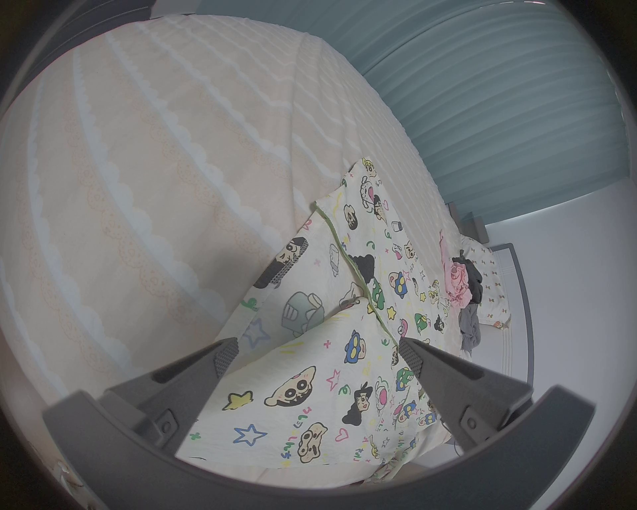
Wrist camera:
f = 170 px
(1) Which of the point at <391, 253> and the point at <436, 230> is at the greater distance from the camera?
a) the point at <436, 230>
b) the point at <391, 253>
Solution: a
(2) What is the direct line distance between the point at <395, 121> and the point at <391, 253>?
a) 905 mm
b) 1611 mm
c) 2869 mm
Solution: a
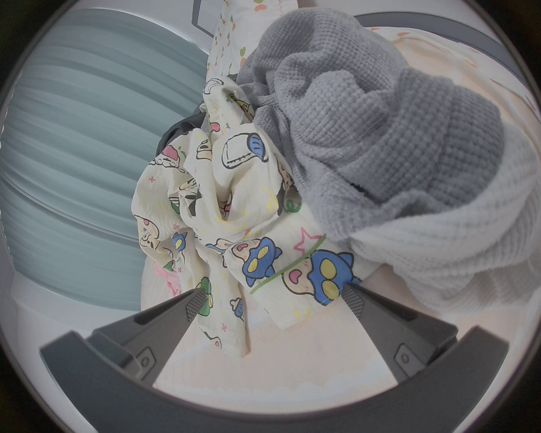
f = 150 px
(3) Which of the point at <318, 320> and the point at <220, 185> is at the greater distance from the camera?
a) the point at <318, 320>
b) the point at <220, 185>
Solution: b
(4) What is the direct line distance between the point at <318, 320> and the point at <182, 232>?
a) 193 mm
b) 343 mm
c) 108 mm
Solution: a
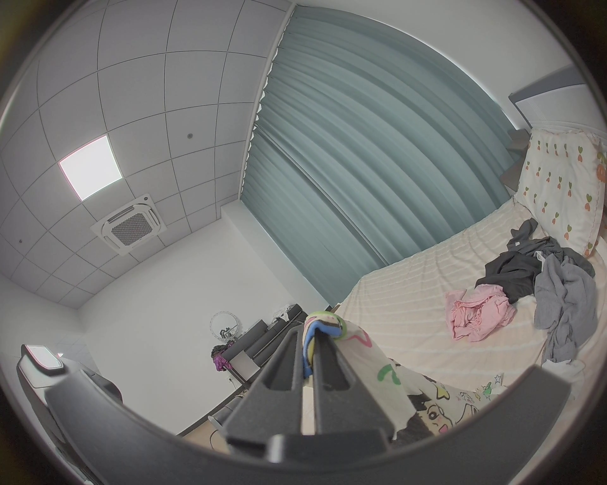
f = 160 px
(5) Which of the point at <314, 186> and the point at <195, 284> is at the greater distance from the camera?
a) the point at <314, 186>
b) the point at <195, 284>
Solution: b
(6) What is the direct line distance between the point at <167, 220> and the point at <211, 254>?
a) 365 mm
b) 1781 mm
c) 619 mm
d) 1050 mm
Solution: d
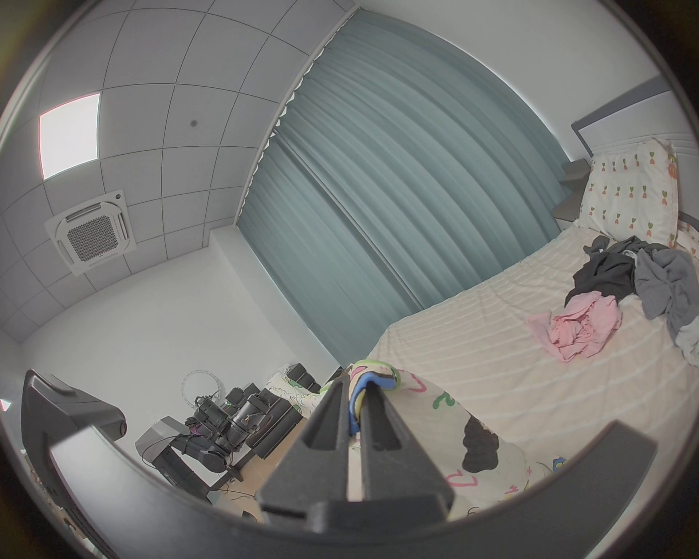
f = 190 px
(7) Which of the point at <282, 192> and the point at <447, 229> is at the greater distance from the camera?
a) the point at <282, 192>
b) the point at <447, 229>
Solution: a
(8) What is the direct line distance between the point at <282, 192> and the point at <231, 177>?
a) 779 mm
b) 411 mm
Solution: a
